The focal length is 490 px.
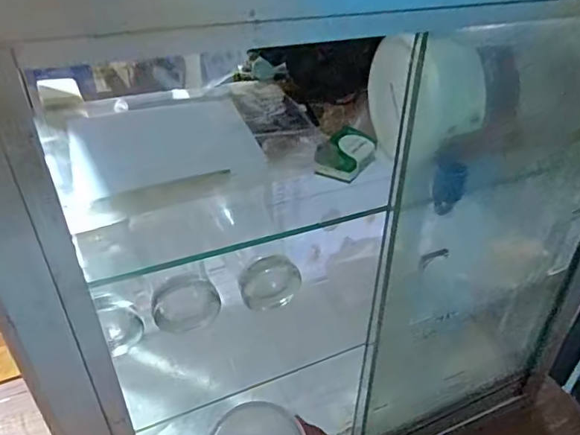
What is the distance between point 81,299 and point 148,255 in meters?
0.211

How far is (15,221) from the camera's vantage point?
0.685 feet

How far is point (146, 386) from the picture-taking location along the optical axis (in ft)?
1.812

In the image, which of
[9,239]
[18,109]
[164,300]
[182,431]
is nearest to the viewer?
[18,109]

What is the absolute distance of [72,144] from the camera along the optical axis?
0.376 meters

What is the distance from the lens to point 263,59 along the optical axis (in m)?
0.478

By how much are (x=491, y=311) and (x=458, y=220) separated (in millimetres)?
109

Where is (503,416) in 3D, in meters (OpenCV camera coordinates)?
(0.265, 0.247, 0.571)

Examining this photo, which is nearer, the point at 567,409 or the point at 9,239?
the point at 9,239

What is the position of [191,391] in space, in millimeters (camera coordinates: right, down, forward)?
(-115, 207, 569)

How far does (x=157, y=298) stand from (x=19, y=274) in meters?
0.193

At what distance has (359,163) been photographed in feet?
1.213

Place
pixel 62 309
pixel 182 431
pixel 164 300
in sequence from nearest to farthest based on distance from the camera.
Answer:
1. pixel 62 309
2. pixel 164 300
3. pixel 182 431

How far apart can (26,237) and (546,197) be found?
0.401 m

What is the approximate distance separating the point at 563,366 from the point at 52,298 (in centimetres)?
107.5

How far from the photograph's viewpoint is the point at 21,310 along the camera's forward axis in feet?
0.750

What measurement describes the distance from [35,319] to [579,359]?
1073 mm

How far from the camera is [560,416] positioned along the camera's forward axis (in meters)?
0.559

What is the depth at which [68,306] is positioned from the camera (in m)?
0.240

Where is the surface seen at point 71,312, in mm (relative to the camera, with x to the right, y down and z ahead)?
(-106, 47, 242)

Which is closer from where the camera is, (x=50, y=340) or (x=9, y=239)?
(x=9, y=239)

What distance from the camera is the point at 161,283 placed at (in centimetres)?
41.8

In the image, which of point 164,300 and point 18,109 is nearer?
point 18,109
